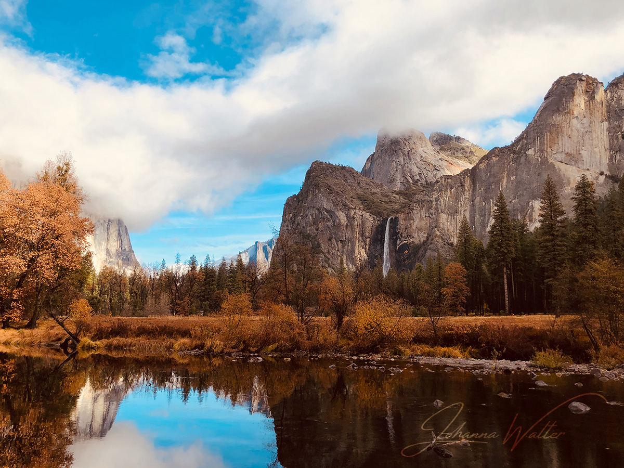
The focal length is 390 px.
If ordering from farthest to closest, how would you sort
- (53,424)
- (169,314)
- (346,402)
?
(169,314), (346,402), (53,424)

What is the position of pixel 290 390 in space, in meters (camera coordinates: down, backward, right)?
(7.04, -17.78, -0.97)

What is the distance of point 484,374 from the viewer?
69.1ft

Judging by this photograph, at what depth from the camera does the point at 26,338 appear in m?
33.4

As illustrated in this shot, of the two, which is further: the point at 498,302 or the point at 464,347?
the point at 498,302

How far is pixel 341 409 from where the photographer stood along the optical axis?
47.0ft

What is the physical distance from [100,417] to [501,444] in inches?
502

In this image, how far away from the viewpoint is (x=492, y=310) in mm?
68000

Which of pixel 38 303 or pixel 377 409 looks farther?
pixel 38 303

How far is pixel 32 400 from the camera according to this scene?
1516 centimetres

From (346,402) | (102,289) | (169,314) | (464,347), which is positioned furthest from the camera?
(102,289)

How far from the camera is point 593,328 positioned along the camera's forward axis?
24094 mm

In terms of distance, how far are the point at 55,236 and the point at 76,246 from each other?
2662mm

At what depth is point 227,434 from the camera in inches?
480

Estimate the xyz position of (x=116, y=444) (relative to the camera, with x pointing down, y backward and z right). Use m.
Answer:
(5.91, -11.09, -5.50)

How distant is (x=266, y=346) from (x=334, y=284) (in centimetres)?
1917

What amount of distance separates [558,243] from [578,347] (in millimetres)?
30990

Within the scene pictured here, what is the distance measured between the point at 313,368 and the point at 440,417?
1220cm

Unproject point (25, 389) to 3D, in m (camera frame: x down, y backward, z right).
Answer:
(6.68, -16.98, -12.31)

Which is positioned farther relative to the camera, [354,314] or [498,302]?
[498,302]

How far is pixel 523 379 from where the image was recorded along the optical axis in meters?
19.5

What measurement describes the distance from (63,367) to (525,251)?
64930 mm

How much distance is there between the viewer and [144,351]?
107 feet
